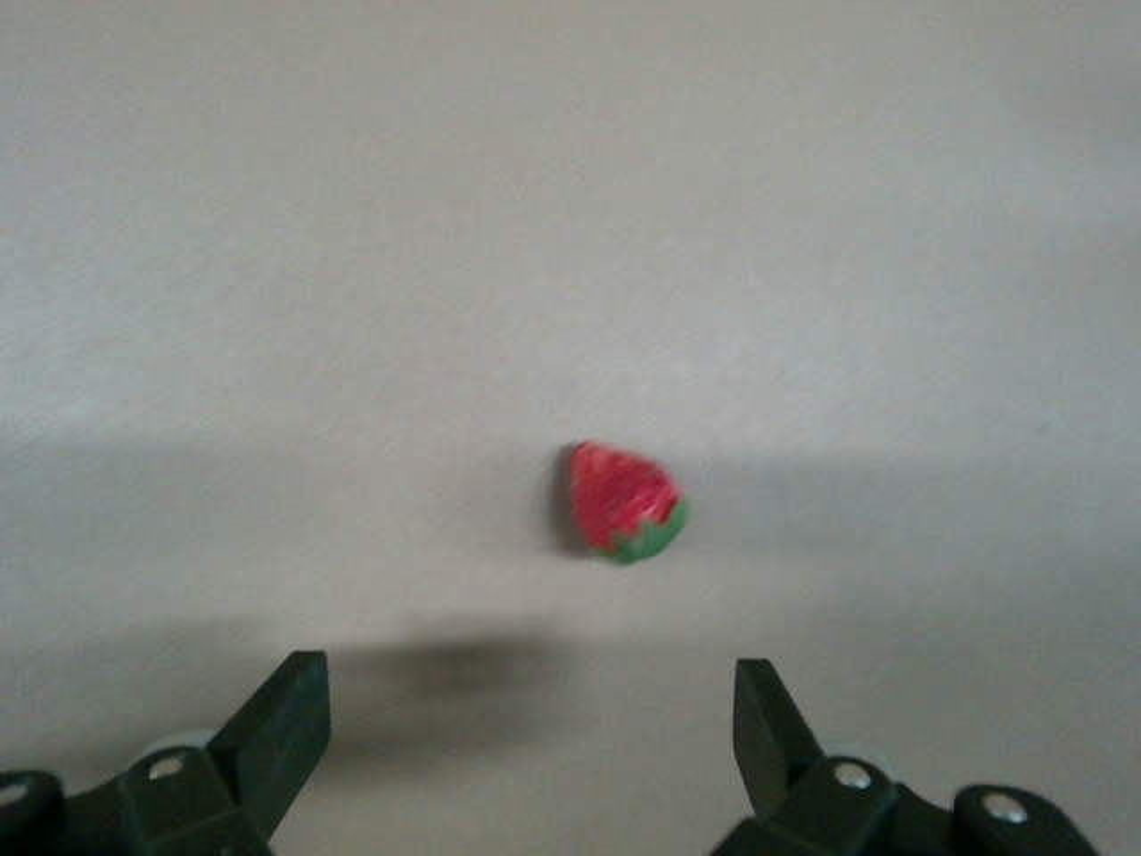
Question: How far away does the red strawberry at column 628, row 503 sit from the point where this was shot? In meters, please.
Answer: 0.187 m

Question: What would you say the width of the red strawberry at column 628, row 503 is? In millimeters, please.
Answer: 32 mm

